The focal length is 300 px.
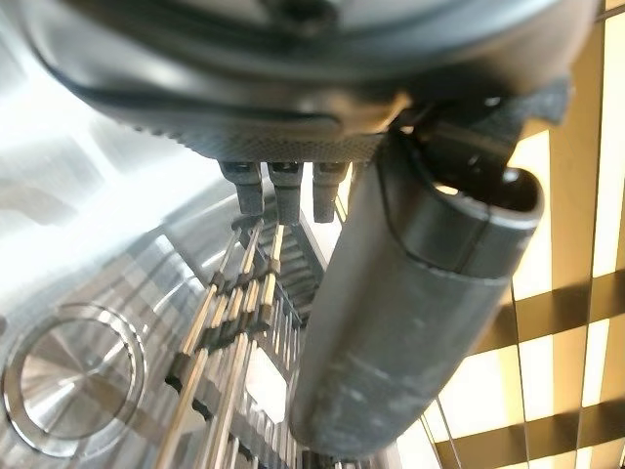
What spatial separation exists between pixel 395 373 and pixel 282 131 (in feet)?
0.181

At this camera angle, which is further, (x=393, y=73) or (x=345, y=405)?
(x=345, y=405)

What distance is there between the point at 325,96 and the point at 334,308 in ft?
0.137

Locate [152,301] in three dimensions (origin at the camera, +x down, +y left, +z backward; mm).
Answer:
(67, 214, -373)

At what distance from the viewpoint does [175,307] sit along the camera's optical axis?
397 mm

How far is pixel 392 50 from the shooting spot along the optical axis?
0.043m

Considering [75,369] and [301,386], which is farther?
[75,369]

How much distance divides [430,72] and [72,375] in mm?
374

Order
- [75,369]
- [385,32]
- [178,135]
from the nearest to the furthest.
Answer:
[385,32] < [178,135] < [75,369]

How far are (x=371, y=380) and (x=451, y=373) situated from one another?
0.017 meters

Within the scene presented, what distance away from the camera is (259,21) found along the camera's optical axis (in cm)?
4.2

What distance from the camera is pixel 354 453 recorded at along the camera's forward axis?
80mm

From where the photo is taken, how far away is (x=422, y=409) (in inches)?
2.67

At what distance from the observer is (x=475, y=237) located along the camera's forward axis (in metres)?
0.046

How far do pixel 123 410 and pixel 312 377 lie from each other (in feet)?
1.101

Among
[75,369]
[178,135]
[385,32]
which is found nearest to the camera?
[385,32]

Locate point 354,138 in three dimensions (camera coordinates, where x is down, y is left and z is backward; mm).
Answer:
(-25, -7, -67)

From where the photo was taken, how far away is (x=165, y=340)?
14.54 inches

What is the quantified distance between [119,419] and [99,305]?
0.117 m

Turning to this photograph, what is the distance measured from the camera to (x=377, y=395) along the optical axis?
66 millimetres

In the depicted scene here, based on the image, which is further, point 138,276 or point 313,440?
point 138,276

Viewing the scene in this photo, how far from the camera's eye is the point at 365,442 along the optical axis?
7.6 cm

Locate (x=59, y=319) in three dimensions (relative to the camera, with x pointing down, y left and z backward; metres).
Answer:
(0.068, 0.253, -0.284)
